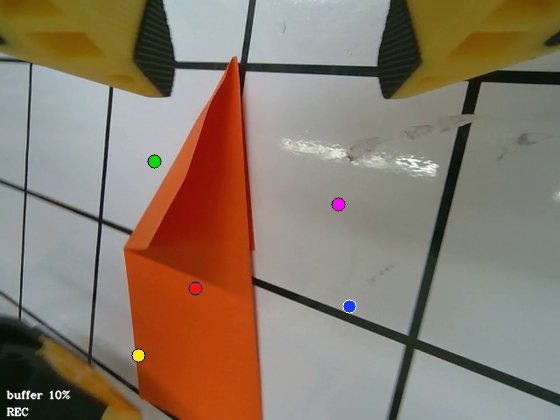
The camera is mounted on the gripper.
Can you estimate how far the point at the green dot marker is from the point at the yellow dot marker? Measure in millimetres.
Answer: ~122mm
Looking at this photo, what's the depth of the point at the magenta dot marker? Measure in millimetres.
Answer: ~145mm
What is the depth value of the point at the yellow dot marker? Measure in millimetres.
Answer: ~216mm
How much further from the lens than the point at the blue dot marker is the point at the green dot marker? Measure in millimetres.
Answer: ~53mm
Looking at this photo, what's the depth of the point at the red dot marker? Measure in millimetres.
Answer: ~188mm
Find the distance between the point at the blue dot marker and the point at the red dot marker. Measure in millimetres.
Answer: ~86mm
